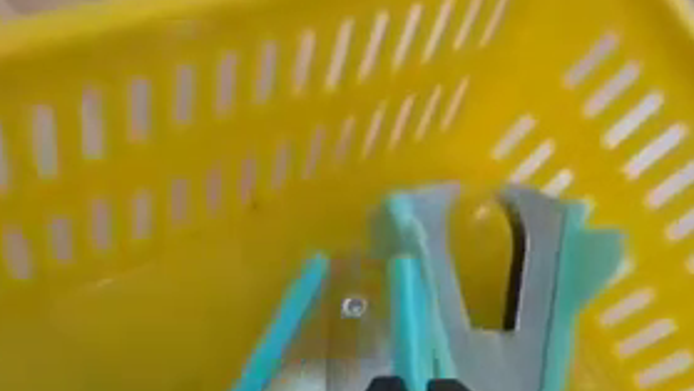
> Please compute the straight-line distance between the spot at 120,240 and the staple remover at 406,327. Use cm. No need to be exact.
6 cm
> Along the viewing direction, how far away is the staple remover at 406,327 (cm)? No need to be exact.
12 cm
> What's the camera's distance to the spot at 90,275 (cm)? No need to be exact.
15 cm
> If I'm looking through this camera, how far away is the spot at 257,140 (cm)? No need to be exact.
14 cm
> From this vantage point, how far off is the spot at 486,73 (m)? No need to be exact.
0.17 m
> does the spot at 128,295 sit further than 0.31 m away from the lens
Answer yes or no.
no
